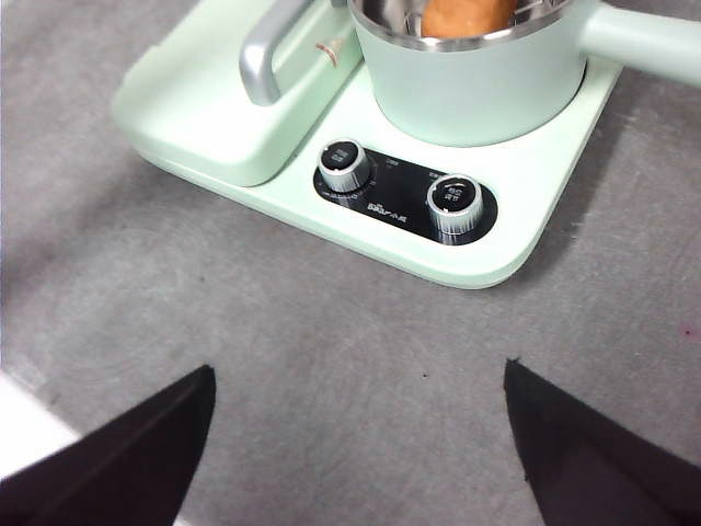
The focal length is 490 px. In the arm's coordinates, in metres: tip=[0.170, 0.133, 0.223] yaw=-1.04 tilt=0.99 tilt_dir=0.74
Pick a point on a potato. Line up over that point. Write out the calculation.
Potato: at (467, 16)
Going straight down, the gripper lands at: (459, 502)
Error right in the image ≈ 0.045 m
Error up in the image ≈ 0.239 m
Image right, in the arm's axes = (cos(yaw), sin(yaw)) = (cos(-1.04), sin(-1.04)) = (0.506, -0.862)
Image up, in the arm's axes = (-sin(yaw), cos(yaw)) = (0.862, 0.506)
Move = error right · image right + error up · image up = 0.045 · (0.506, -0.862) + 0.239 · (0.862, 0.506) = (0.229, 0.082) m
Goal = tip + move = (0.170, 0.133) + (0.229, 0.082) = (0.399, 0.215) m
Distance to move = √(0.229² + 0.082²) = 0.243 m
Lined up already (within 0.02 m)? 0.243 ≥ 0.02, so no
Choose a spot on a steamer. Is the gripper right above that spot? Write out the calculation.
Steamer: at (482, 89)
Going straight down, the gripper lands at: (459, 502)
Error right in the image ≈ 0.048 m
Error up in the image ≈ 0.207 m
Image right, in the arm's axes = (cos(yaw), sin(yaw)) = (cos(-1.04), sin(-1.04)) = (0.506, -0.862)
Image up, in the arm's axes = (-sin(yaw), cos(yaw)) = (0.862, 0.506)
Move = error right · image right + error up · image up = 0.048 · (0.506, -0.862) + 0.207 · (0.862, 0.506) = (0.203, 0.063) m
Goal = tip + move = (0.170, 0.133) + (0.203, 0.063) = (0.373, 0.196) m
Distance to move = √(0.203² + 0.063²) = 0.213 m
Lined up (within 0.02 m)? 0.213 ≥ 0.02, so no
